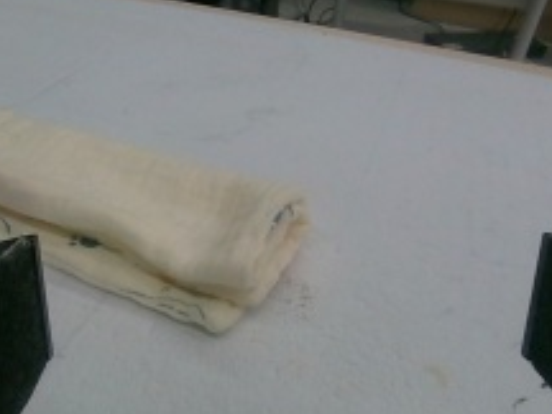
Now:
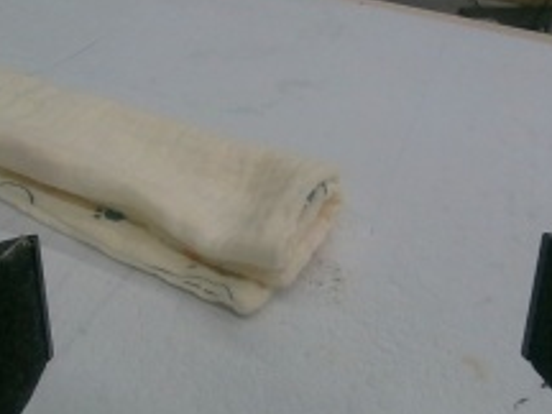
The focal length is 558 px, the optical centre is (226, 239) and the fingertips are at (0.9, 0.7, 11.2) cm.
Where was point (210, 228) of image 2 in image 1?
[183, 252]
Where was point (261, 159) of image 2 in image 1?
[231, 184]
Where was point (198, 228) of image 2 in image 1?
[171, 252]
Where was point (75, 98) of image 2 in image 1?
[50, 130]
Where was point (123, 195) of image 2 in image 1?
[99, 223]
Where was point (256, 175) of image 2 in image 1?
[227, 199]
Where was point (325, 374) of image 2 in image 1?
[295, 387]
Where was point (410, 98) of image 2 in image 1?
[372, 122]
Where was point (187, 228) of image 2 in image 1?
[161, 253]
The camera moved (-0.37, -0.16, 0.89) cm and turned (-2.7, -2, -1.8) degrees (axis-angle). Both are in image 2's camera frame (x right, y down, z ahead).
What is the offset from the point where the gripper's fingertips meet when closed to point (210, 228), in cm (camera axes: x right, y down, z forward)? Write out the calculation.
Match in image 1: (183, 252)
Lens distortion: small
Without the rotation = (183, 252) rotated by (2.7, 2, 1.8) degrees = (203, 225)
Parallax in x = 203 - 210 = -7 px, too small to triangulate
Depth ≈ 20.2 cm
Right of the camera = (x - centre x) * depth / focal length = (210 - 226) * 20.2 / 558 = -0.6 cm
Down from the camera = (y - centre y) * depth / focal length = (228 - 239) * 20.2 / 558 = -0.4 cm
Offset = (right, down, depth) - fingertips = (-0.6, -0.4, 20.2) - (0.9, 0.7, 11.2) = (-1.5, -1.1, 9.0) cm
Between the fingers? no
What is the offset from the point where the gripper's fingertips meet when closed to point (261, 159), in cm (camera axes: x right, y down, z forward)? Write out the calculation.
Match in image 1: (231, 184)
Lens distortion: small
Without the rotation = (231, 184) rotated by (2.7, 2, 1.8) degrees = (253, 158)
Parallax in x = 253 - 261 = -8 px, too small to triangulate
Depth ≈ 23.3 cm
Right of the camera = (x - centre x) * depth / focal length = (261 - 226) * 23.3 / 558 = 1.5 cm
Down from the camera = (y - centre y) * depth / focal length = (159 - 239) * 23.3 / 558 = -3.3 cm
Offset = (right, down, depth) - fingertips = (1.5, -3.3, 23.3) - (0.9, 0.7, 11.2) = (0.6, -4.0, 12.1) cm
Between the fingers? no
